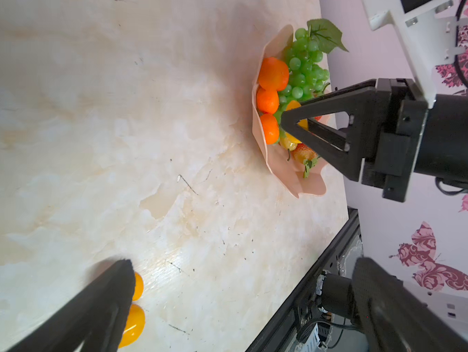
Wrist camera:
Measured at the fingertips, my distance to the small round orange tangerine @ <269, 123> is 10.1 in.
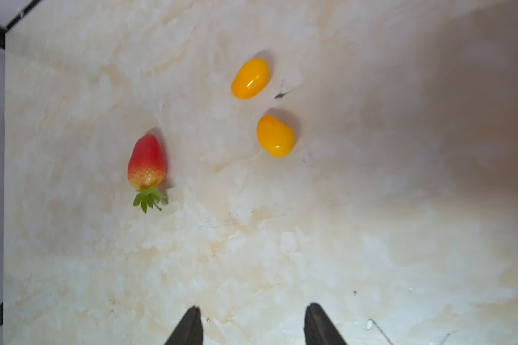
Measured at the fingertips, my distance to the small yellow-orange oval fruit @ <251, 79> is 7.1 in.
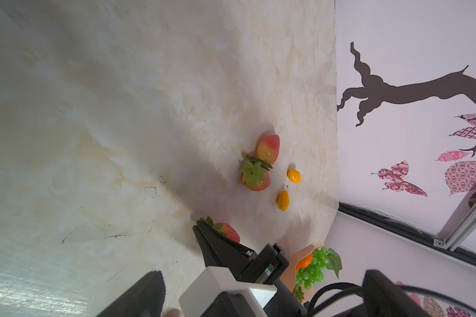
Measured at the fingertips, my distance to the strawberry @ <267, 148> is 8.9 in.
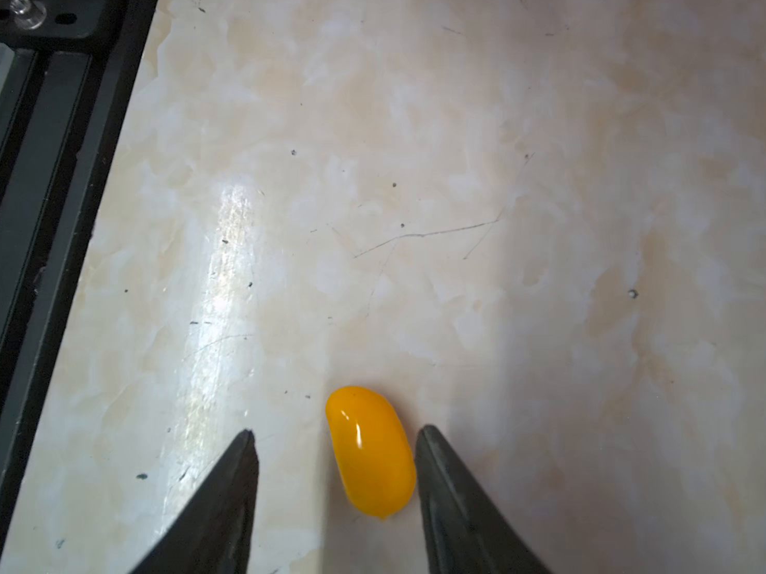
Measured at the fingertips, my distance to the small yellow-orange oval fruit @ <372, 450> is 0.8 in.
